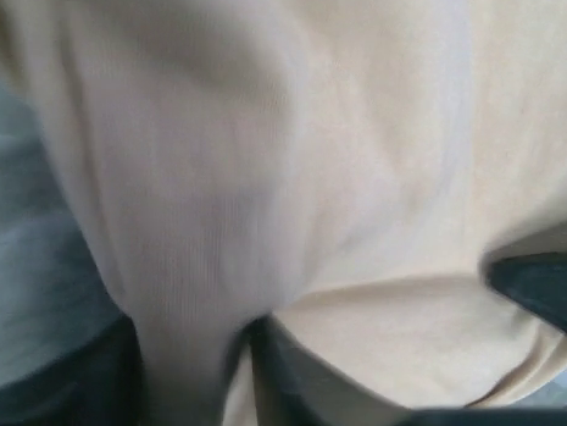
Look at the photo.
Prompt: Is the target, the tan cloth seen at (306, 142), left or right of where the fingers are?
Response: right

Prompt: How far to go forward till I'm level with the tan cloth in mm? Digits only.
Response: 24

